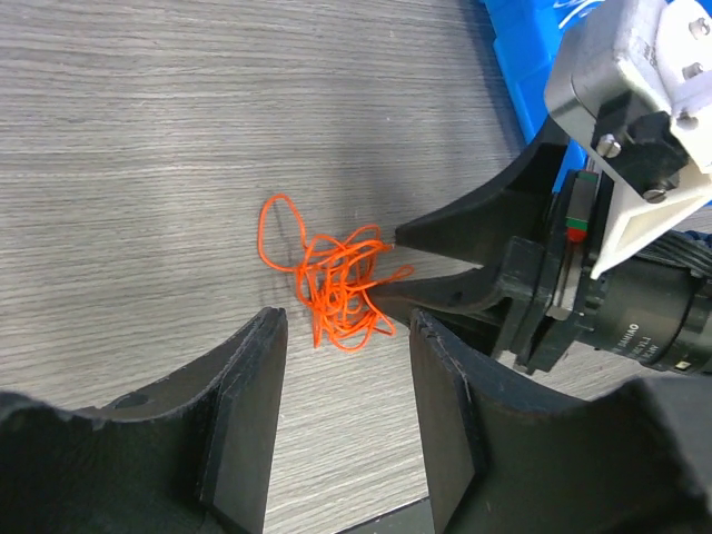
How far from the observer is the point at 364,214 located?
0.265 meters

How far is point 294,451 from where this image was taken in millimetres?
252

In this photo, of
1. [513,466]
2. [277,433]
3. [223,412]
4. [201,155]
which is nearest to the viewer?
[513,466]

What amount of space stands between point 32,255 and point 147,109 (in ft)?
0.282

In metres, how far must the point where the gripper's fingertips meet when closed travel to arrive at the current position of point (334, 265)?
0.108

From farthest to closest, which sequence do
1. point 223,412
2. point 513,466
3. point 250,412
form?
point 250,412 → point 223,412 → point 513,466

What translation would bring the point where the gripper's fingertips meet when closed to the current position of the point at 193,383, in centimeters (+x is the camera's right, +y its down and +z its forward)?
(-2.9, 0.4, -6.5)

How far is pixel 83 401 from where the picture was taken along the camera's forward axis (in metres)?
0.206

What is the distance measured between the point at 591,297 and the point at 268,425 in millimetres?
117

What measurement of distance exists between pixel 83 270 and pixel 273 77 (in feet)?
0.454

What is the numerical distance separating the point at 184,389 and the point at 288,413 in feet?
0.590

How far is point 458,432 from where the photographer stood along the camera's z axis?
0.083 m

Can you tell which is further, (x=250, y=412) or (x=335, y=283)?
(x=335, y=283)

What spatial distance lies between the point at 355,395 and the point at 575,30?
0.702 ft

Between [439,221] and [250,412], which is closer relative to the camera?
[250,412]

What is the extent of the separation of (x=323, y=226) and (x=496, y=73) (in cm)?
16.9

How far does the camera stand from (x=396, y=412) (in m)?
0.281

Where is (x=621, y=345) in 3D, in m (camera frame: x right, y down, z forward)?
(0.107, 0.031, 0.175)

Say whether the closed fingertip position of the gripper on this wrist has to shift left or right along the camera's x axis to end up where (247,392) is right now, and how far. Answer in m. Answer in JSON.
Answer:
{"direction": "left", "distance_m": 0.020}

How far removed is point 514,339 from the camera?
0.176m

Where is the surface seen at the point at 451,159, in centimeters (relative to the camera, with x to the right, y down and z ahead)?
(6.2, -7.3, 29.0)

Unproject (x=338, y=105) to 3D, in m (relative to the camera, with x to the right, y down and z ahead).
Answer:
(-0.011, -0.096, 0.254)

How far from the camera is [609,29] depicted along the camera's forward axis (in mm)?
112

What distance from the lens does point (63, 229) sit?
7.86 inches

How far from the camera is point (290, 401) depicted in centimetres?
25.0

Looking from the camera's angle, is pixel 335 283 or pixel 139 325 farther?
pixel 335 283

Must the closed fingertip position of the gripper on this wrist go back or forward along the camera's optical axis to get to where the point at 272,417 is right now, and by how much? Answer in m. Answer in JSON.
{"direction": "back", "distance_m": 0.026}
